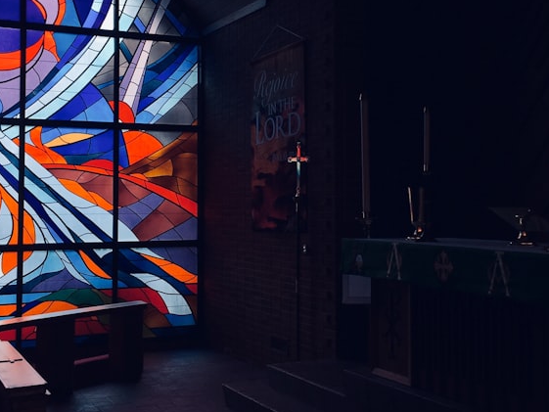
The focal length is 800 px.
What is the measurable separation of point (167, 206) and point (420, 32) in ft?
11.9

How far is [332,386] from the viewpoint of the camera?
212 inches

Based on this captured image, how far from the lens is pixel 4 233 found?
8052 millimetres

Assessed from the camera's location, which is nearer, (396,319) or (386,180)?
(396,319)

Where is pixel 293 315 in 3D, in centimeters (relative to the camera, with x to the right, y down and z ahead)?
(16, 95, 702)

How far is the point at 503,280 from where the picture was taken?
3.75 m

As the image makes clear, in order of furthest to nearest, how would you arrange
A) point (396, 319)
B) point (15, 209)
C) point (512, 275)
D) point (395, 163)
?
point (15, 209) → point (395, 163) → point (396, 319) → point (512, 275)

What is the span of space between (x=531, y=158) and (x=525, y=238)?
5.50ft

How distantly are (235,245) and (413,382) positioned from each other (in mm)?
3704

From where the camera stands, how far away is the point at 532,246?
407 centimetres

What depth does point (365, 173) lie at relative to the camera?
496 cm

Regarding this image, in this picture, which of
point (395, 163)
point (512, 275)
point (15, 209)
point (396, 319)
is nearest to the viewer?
point (512, 275)

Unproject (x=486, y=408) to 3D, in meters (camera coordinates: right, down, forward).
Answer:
(1.07, 1.02, 4.12)

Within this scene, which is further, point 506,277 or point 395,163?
point 395,163

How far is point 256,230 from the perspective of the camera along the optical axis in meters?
7.68

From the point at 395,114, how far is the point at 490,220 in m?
1.14

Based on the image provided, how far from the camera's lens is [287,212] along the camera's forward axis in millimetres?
7105

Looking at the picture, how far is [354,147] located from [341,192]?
1.24 ft

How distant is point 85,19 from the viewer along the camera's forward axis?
8.46 metres

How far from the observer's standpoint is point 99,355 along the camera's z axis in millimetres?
7931

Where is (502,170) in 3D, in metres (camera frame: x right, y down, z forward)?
(1.68, -0.26, 5.90)

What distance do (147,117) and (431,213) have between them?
4.71 metres

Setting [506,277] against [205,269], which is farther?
[205,269]
